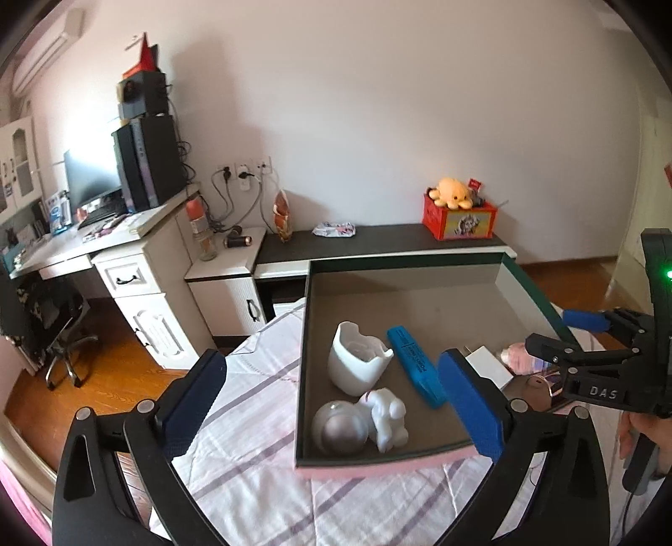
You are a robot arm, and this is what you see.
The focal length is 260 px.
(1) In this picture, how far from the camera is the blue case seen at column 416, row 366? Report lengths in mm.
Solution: 226 mm.
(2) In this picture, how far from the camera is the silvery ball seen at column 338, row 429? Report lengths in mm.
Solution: 158 mm.
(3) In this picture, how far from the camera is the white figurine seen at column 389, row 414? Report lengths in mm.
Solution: 159 mm.
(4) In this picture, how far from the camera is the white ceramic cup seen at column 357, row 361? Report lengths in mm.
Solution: 198 mm.
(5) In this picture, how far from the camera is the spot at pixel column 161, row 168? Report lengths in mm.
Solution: 795 mm.
